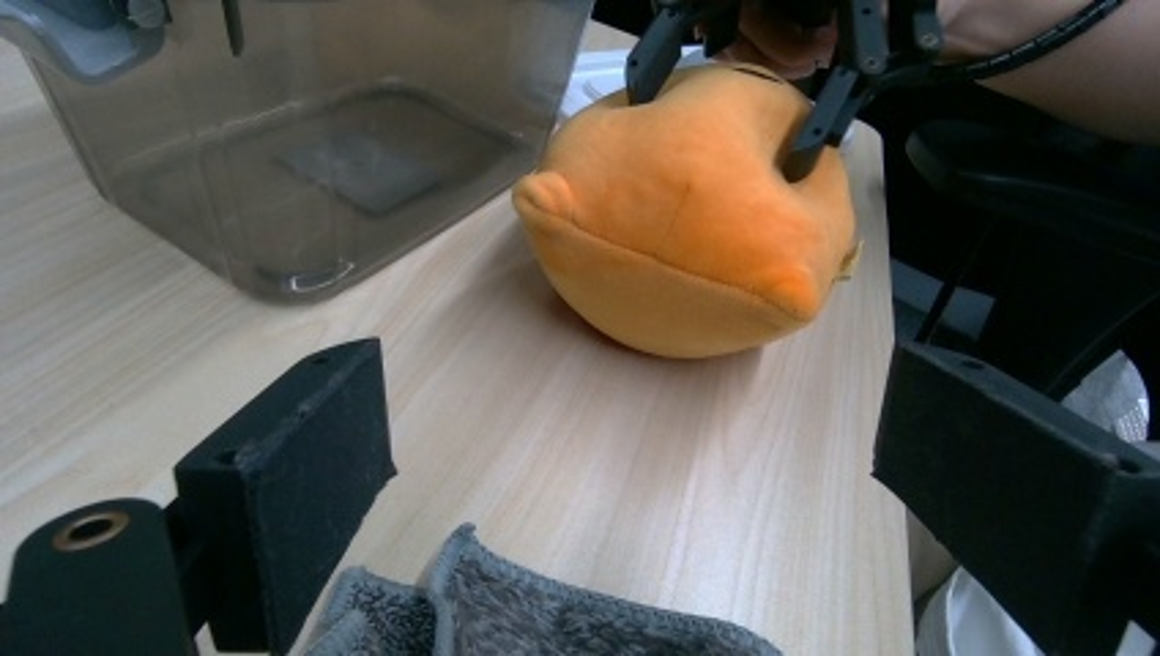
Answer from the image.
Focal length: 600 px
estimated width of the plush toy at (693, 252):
0.116 metres
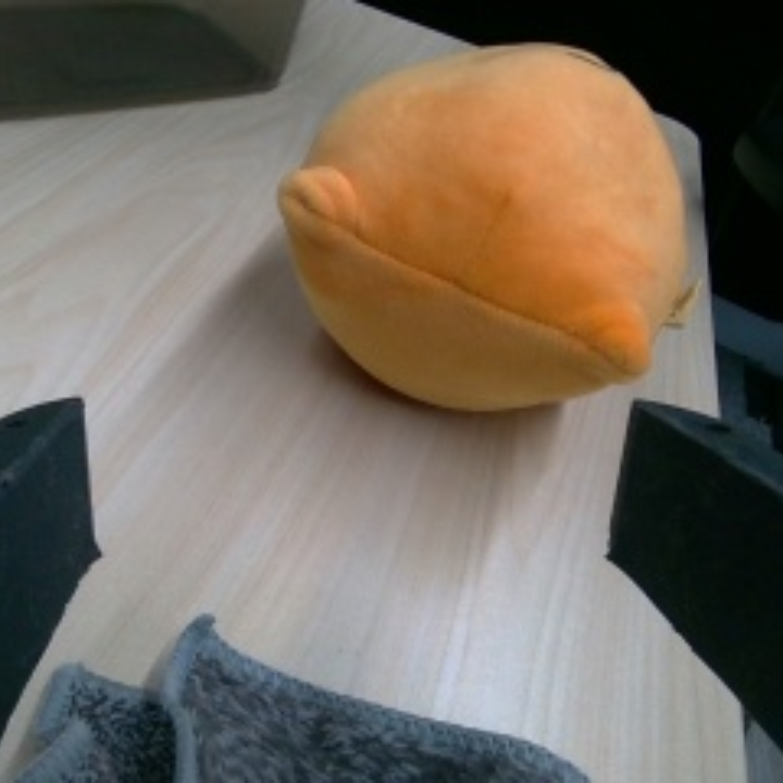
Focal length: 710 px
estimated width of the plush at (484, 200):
0.121 metres
